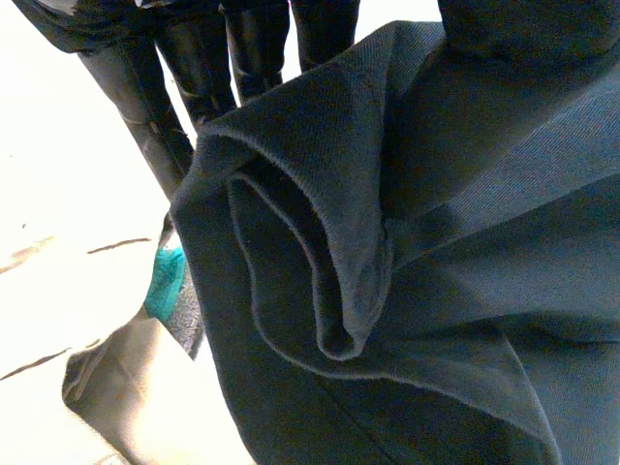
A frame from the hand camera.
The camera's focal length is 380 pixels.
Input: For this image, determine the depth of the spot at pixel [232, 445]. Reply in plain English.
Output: The camera sees the spot at pixel [232, 445] at a depth of 18.0 cm.
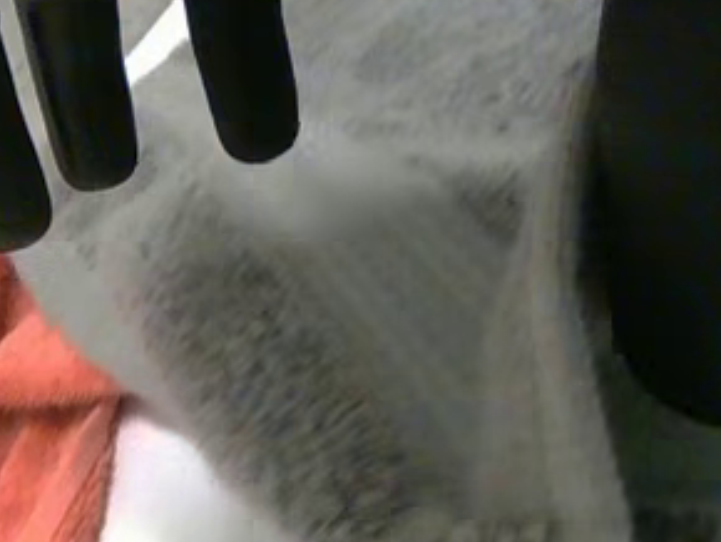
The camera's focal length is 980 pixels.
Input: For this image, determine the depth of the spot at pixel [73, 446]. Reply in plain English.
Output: The camera sees the spot at pixel [73, 446] at a depth of 26.4 cm.
